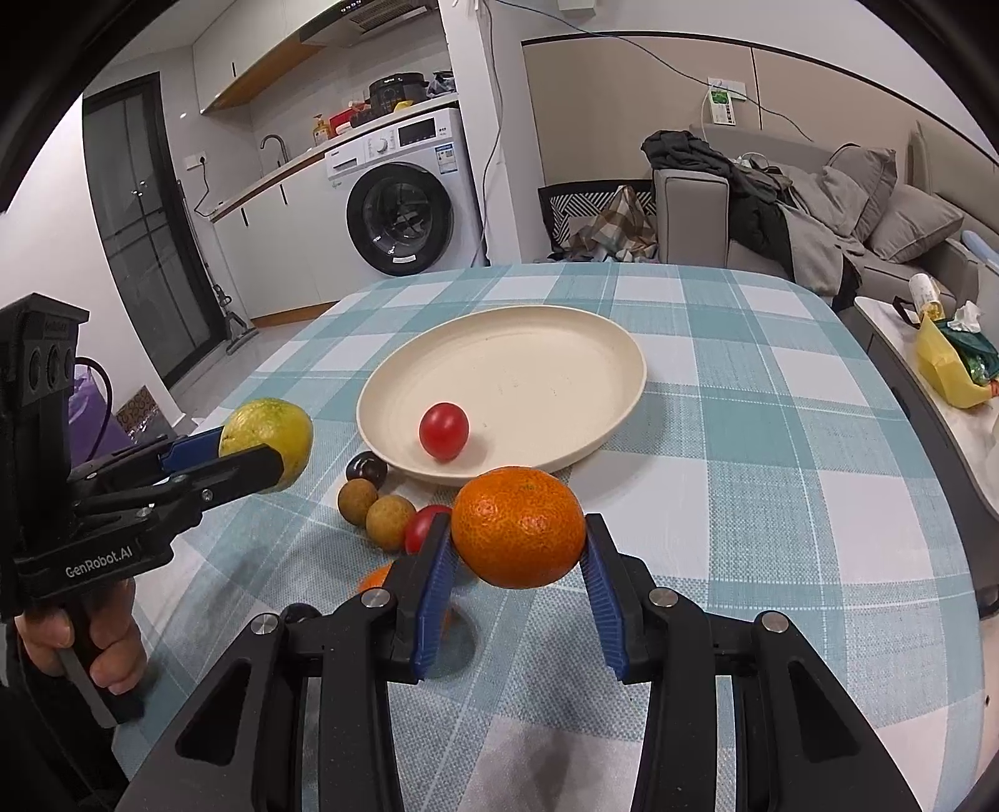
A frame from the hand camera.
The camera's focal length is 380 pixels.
Compare the depth of the washing machine at (406,200) and the teal checked cloth at (749,400); which is closer to the camera?
Answer:
the teal checked cloth
Not the length, the width: how wide is the red tomato at (442,430) (cm)?
Answer:
~3.3 centimeters
